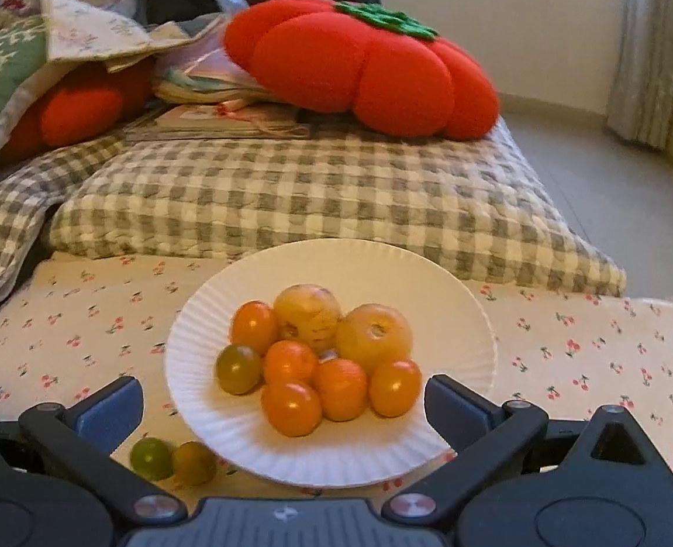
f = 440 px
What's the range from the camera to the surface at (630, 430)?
2.9 in
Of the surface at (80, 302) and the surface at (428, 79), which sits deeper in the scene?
the surface at (428, 79)
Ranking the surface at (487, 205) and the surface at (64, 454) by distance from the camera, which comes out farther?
the surface at (487, 205)
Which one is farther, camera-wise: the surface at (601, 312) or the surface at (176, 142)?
the surface at (176, 142)
